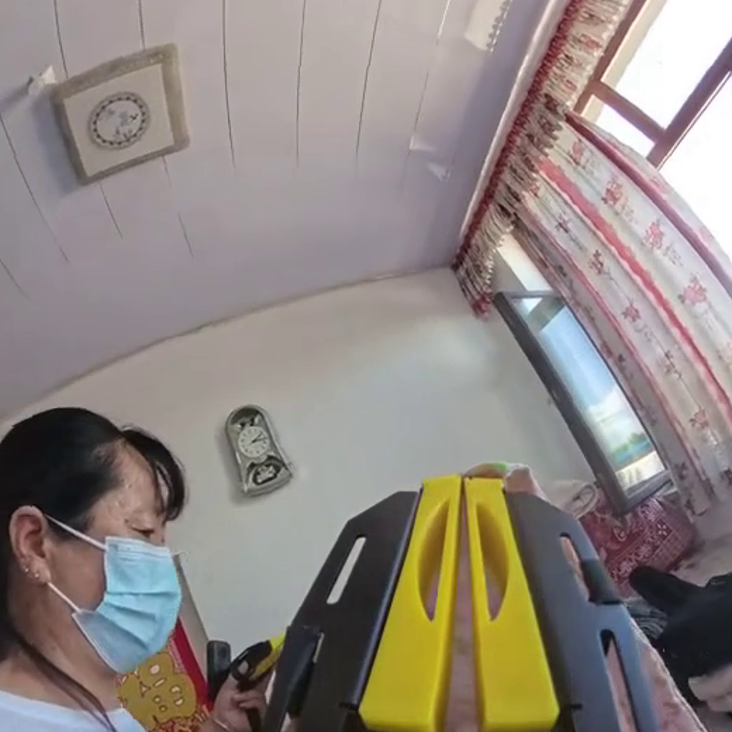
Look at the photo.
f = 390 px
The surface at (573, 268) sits 7 ft from the camera.
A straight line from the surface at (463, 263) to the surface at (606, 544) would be 7 ft long.
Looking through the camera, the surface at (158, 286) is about 8 ft away.
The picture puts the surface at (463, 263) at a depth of 10 ft.
